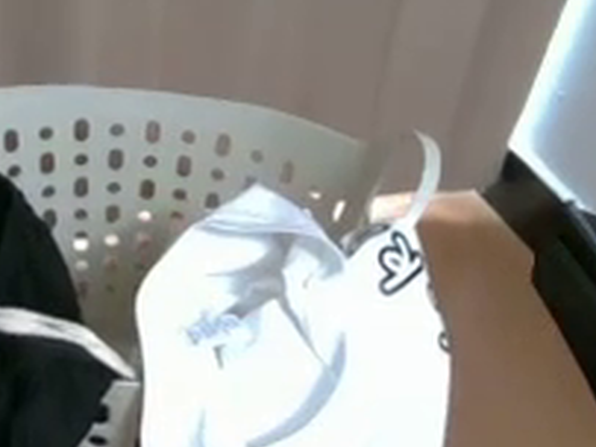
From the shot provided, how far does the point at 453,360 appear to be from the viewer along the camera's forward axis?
1.176 metres

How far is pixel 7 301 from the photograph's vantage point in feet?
1.999

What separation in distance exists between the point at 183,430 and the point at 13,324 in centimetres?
12.8

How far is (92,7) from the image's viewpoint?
991 millimetres

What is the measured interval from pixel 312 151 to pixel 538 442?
1.446ft

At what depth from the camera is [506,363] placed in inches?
46.86

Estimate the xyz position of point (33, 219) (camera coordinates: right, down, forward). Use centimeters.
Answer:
(-19.2, -0.4, 67.6)

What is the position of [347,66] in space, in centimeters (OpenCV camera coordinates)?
(5.6, -19.0, 120.2)

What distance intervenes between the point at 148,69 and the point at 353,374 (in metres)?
0.570

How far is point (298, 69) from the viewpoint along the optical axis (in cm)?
117.8

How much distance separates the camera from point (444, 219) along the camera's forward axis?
1.403 m

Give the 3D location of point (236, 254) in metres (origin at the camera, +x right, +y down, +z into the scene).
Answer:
(-0.045, 0.022, 0.687)

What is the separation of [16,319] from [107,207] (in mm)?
392

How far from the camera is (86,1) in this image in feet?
3.228

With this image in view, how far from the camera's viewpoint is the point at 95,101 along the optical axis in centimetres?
90.8

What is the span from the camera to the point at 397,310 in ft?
2.145
